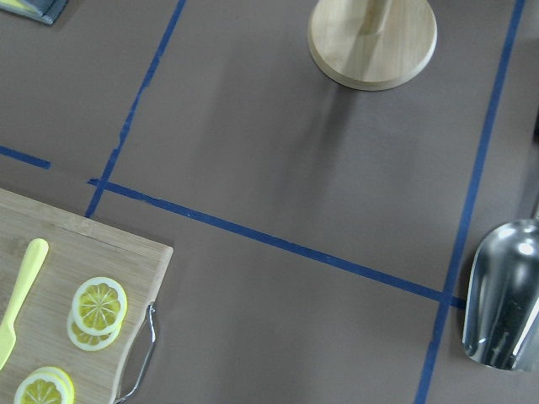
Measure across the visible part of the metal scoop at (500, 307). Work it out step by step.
Real span ≈ 13.4 cm
Opposite edges: (500, 226), (500, 369)
Span in pixels = 369 − 226 = 143 px
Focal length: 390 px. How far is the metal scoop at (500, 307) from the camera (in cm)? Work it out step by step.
Distance from the camera = focal length × real span / span in pixels = 390 × 13.4 / 143 = 36.5 cm
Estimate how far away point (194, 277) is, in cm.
42.7
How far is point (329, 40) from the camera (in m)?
0.46
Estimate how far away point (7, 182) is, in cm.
47.1
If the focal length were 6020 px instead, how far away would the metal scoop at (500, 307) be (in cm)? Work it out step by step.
Distance from the camera = focal length × real span / span in pixels = 6020 × 13.4 / 143 = 564.1 cm
